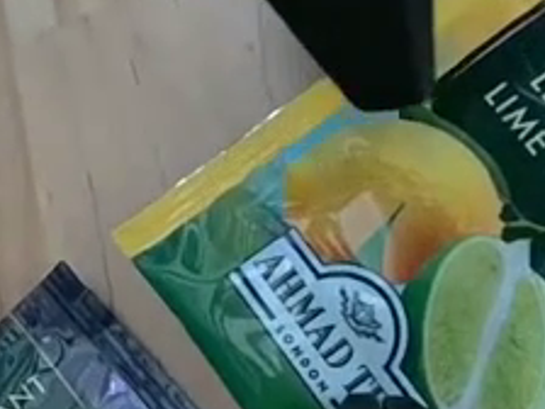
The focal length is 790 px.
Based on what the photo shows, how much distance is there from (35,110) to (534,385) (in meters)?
0.088

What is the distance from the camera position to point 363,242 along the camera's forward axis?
0.351ft

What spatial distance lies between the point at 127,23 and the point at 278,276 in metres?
0.053

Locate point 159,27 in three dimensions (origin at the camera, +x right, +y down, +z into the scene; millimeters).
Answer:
(-18, -28, 132)

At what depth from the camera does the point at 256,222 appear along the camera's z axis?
0.111 m

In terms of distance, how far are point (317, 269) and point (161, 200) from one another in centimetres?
2.5

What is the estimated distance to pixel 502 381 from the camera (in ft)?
0.313

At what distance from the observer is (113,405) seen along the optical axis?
0.106 m

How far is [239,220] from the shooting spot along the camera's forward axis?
0.111 meters

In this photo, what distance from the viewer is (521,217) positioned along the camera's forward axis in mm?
103

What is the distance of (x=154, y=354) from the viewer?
0.110 meters

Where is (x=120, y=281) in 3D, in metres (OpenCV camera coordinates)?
(-0.022, 0.011, 0.116)

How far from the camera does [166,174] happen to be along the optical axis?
121mm

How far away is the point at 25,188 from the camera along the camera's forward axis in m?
0.126

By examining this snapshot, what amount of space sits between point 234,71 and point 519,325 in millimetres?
59

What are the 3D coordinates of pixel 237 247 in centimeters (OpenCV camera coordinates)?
(-0.5, 0.6, 11.0)

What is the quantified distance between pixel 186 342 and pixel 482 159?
0.158ft
